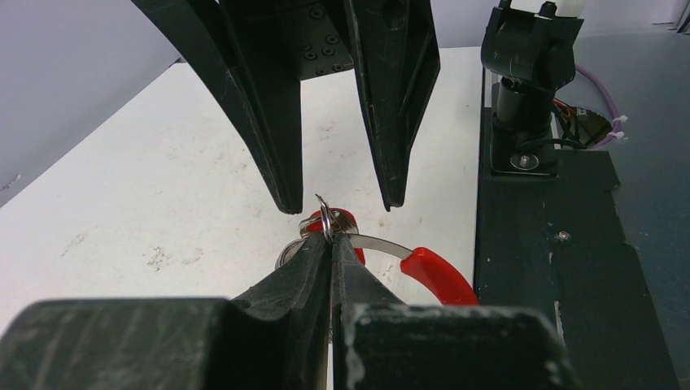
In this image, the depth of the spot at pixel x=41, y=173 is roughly 608mm.
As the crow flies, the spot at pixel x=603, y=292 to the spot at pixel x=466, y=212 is 138mm.
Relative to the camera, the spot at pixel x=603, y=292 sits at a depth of 295mm.
